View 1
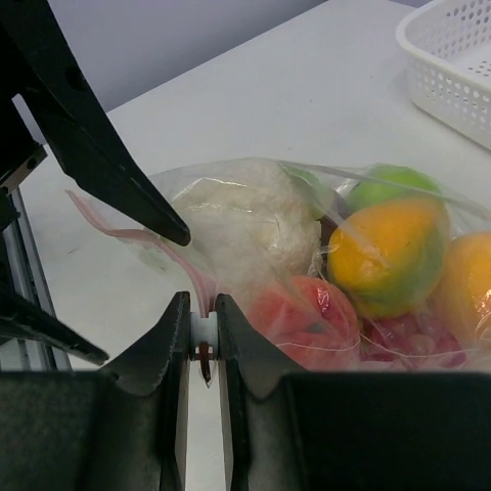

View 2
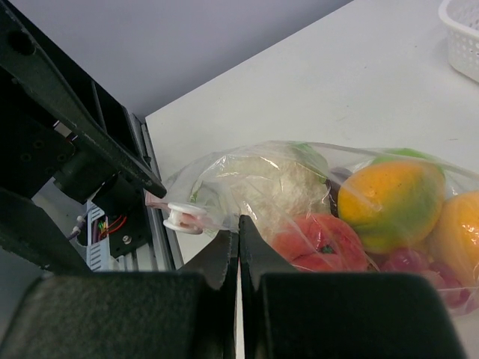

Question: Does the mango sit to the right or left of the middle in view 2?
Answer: Right

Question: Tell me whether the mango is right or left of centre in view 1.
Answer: Right

